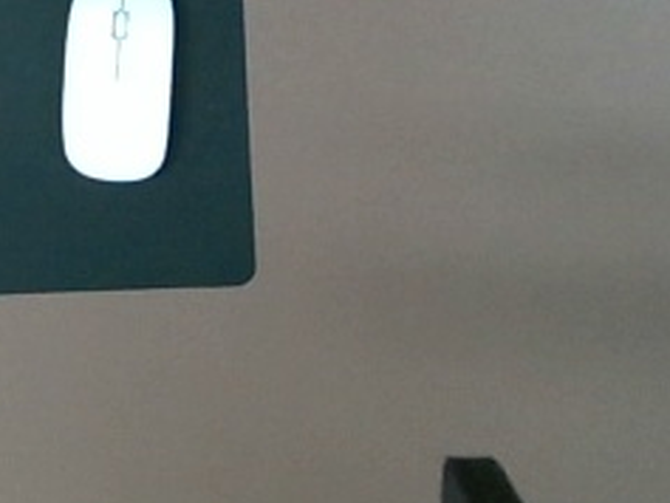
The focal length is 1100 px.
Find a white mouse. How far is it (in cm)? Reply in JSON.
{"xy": [117, 32], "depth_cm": 59.4}
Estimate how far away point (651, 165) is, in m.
0.61
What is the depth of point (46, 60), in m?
0.61
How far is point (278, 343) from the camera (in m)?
0.62
